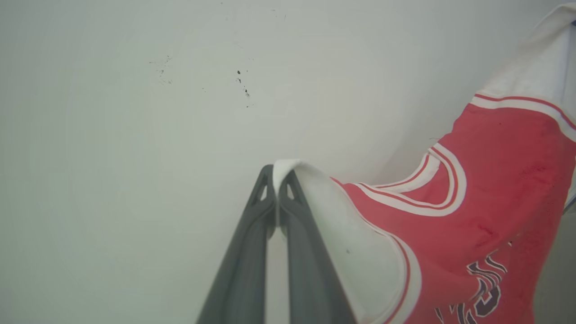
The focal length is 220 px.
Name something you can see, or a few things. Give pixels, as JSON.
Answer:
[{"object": "garment", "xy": [495, 188]}]

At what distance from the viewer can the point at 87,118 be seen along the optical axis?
264 mm

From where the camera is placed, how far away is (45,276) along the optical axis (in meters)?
0.270

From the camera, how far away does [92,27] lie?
0.803 ft

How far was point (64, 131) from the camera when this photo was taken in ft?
0.850

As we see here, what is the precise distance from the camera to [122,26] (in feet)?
0.838

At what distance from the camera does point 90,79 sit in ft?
0.843

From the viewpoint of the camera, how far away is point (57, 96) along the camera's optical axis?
0.249 m

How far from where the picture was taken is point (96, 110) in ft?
0.871

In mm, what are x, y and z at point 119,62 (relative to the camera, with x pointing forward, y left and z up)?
(263, 206, 114)
